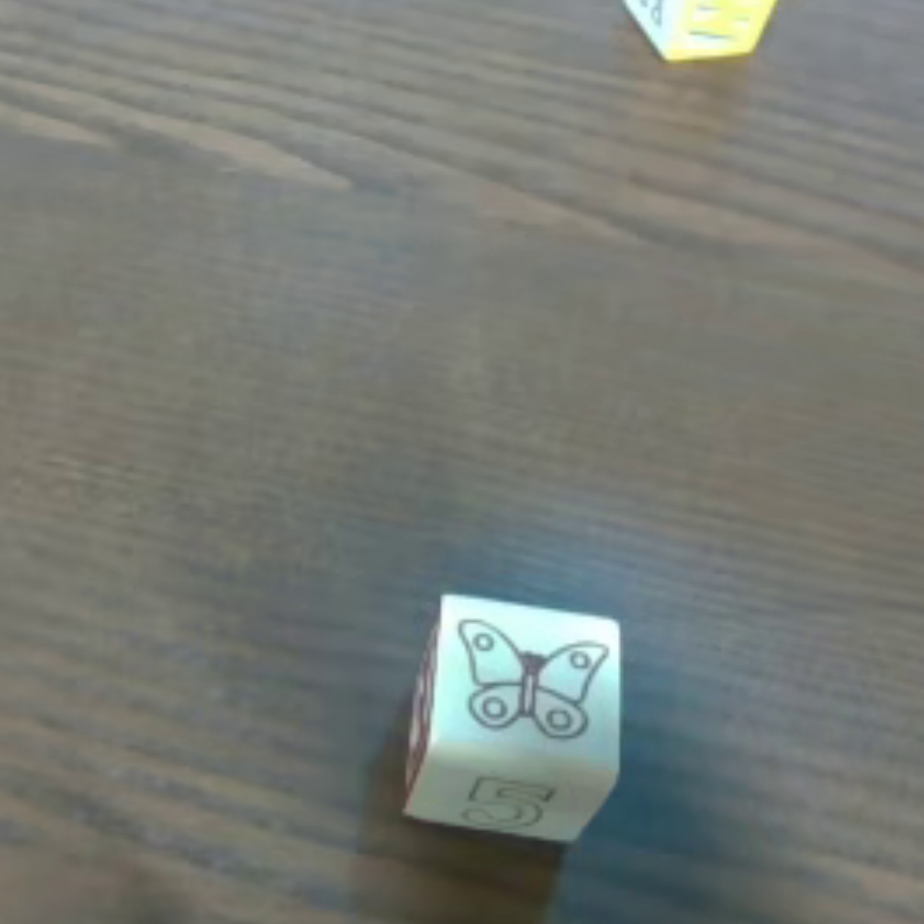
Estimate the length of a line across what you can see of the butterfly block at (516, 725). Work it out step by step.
Actual size ≈ 3.8 cm
Edge pixels: (500, 832), (535, 611)
Size in pixels = √((535 - 500)² + (832 - 611)²) = 224 px
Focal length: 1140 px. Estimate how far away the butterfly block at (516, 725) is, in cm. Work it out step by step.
Distance = focal length · actual size / size in pixels = 1140 · 3.8 / 224 = 19.3 cm
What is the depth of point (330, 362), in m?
0.257
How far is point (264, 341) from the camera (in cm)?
25.9
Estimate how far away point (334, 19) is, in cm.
32.6
